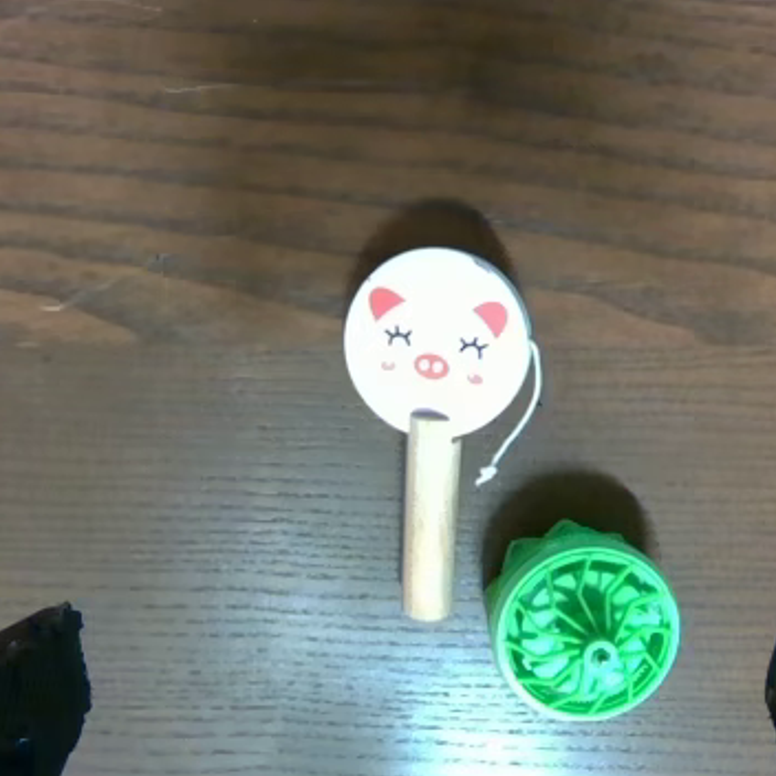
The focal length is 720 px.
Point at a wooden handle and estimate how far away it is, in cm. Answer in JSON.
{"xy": [435, 448], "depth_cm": 19.1}
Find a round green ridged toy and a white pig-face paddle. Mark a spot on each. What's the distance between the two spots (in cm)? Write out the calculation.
Round green ridged toy: at (580, 605), depth ≈ 19.0 cm
White pig-face paddle: at (439, 349), depth ≈ 18.8 cm
Offset across the image ≈ 7.8 cm
Depth offset = 19.0 - 18.8 = 0.2 cm
Total distance = √(offset across the image² + depth offset²) = √(7.8² + 0.2²) = 7.8 cm
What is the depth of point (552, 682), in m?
0.193
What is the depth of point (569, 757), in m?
0.225
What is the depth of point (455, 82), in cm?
19.7
